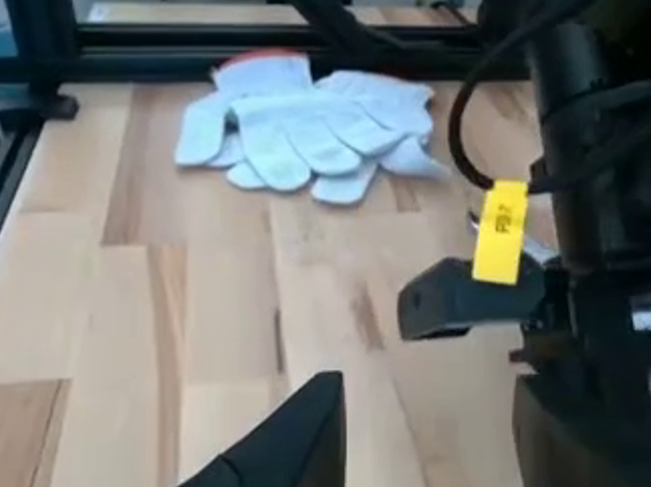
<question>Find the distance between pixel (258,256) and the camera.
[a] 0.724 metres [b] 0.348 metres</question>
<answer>b</answer>
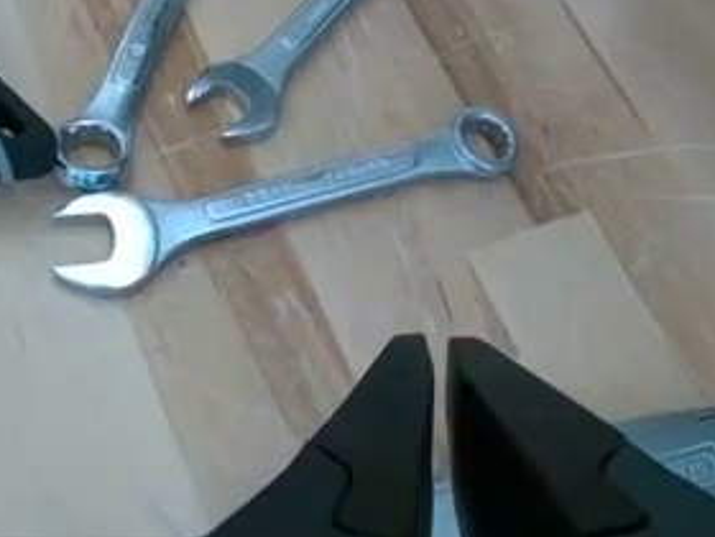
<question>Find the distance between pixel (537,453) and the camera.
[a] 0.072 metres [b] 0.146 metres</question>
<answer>a</answer>
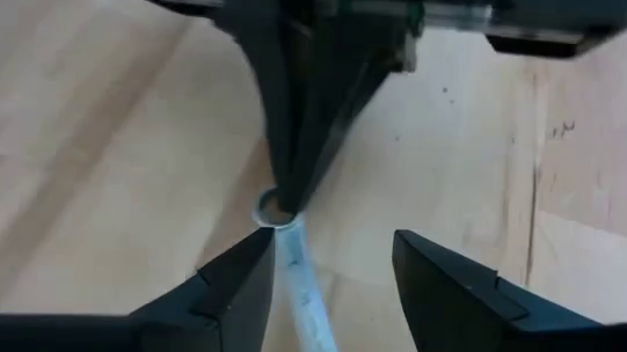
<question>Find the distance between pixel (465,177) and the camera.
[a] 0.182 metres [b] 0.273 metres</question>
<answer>a</answer>
